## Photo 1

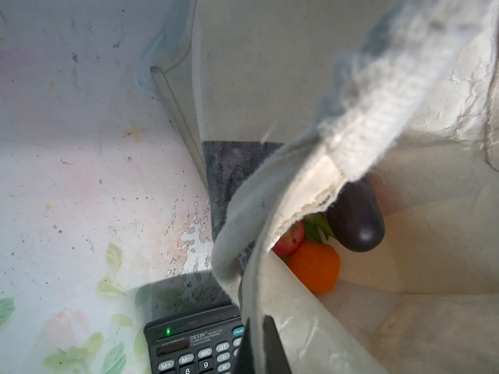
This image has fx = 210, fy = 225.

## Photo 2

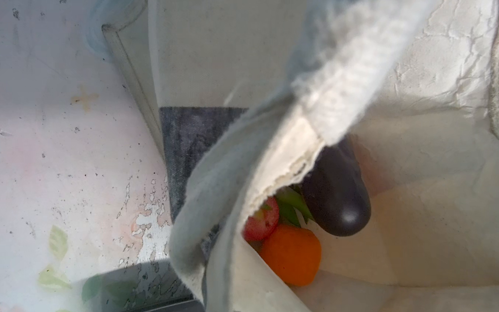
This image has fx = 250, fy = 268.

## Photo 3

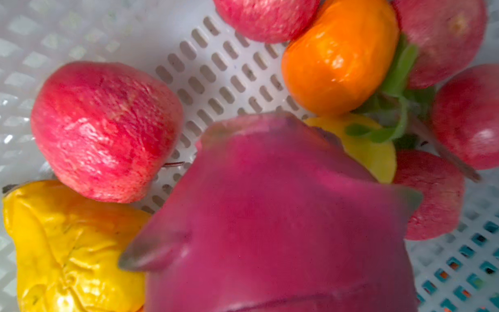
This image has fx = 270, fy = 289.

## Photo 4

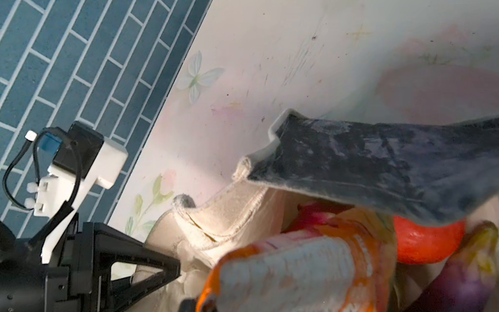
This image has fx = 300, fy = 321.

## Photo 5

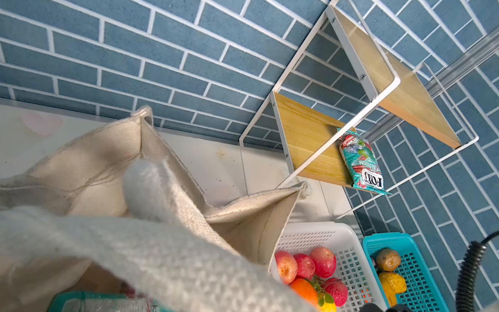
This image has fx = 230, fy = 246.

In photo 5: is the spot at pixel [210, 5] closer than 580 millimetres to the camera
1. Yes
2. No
1.
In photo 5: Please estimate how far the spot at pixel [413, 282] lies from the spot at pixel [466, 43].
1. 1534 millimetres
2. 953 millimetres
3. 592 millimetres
3.
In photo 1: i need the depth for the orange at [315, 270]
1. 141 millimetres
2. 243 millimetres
2.
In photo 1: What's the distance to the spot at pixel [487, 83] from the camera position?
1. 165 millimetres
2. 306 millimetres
1.
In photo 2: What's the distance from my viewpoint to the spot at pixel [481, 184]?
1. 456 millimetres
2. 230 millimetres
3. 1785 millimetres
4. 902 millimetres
2.
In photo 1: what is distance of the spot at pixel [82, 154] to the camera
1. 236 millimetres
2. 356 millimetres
1.
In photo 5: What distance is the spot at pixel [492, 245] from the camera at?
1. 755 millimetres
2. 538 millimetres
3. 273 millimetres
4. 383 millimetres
2.
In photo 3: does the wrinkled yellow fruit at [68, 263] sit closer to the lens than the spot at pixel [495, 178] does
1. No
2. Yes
2.
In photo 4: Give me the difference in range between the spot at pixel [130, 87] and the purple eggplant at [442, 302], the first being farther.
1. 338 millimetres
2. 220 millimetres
1.
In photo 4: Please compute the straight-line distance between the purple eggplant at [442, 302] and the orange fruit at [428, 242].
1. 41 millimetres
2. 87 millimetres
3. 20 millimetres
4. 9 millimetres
1.
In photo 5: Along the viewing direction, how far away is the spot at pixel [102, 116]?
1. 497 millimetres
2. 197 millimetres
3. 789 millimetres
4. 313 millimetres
1.
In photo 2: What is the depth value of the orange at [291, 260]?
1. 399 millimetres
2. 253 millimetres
2.
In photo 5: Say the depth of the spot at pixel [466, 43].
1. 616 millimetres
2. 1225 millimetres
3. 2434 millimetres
1.
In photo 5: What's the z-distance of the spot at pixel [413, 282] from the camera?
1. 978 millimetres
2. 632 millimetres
2.
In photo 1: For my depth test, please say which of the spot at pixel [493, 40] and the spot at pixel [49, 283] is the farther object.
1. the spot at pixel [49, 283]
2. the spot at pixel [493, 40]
1.
